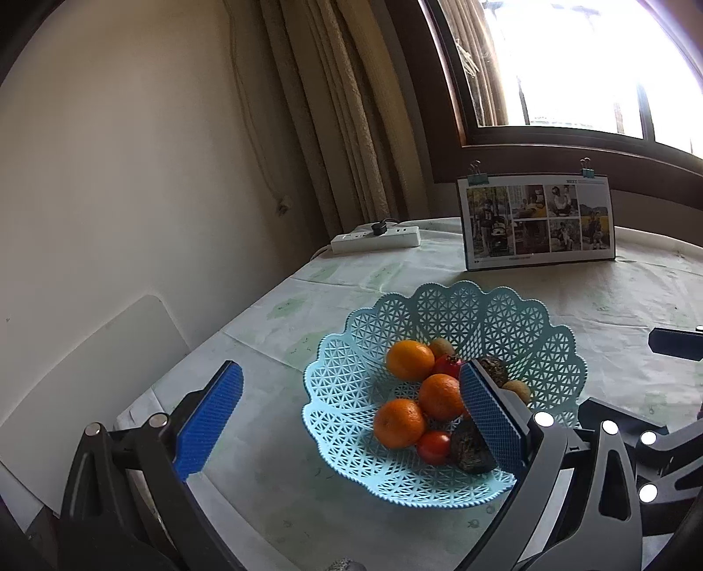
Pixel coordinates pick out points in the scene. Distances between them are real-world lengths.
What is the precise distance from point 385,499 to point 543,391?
147mm

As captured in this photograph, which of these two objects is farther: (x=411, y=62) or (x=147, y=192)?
(x=411, y=62)

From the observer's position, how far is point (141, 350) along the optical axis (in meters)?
0.508

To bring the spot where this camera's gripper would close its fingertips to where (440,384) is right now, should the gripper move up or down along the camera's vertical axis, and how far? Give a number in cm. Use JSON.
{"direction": "down", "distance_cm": 3.5}

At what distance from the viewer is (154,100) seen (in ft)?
1.425

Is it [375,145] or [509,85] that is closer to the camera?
[375,145]

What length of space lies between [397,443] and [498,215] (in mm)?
345

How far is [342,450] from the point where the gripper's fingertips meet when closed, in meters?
0.080

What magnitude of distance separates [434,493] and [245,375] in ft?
0.829

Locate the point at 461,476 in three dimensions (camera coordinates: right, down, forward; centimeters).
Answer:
(7.4, 12.3, 13.3)

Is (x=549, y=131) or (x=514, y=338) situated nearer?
(x=514, y=338)

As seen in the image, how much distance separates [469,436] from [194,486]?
9.26 inches

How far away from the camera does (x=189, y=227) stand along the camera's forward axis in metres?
0.602

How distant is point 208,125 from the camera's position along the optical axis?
22.98 inches

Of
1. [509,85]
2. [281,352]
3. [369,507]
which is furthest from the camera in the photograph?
[509,85]

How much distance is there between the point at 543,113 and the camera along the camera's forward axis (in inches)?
50.37

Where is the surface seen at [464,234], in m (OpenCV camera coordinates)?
(0.175, -0.081, 0.377)

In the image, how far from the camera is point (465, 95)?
0.679m

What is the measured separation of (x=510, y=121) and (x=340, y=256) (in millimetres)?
1948

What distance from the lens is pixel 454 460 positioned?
0.139 m

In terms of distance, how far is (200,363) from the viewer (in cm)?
33.4

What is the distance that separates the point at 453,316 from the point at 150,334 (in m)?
0.661

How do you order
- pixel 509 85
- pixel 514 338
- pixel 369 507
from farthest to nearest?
1. pixel 509 85
2. pixel 514 338
3. pixel 369 507

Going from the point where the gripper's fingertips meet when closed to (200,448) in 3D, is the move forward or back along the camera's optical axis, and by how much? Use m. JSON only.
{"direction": "back", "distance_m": 0.064}

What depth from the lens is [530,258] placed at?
1.142 ft

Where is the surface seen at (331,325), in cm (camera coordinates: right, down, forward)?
(-2.2, 4.8, 35.0)

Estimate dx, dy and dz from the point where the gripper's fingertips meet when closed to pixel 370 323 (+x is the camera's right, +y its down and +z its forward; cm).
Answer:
(2.2, 0.0, 13.4)
